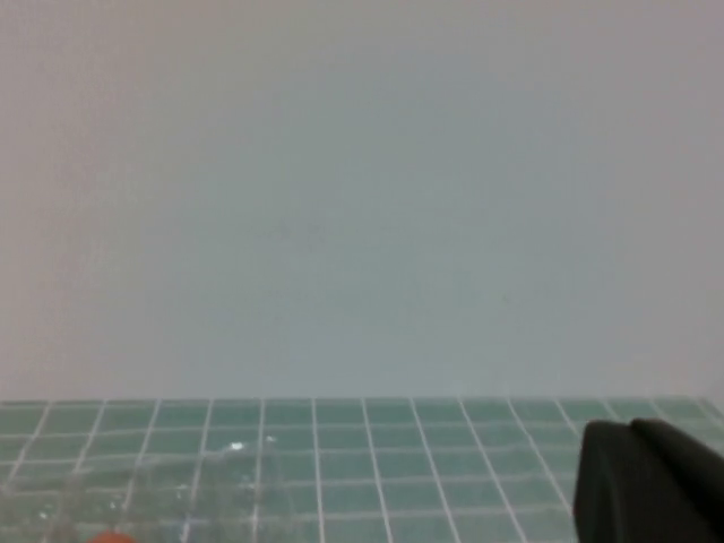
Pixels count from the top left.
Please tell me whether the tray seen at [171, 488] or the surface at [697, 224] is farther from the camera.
the surface at [697, 224]
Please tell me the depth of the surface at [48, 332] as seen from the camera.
approximately 597 mm
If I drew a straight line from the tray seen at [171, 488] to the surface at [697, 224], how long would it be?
approximately 506 mm
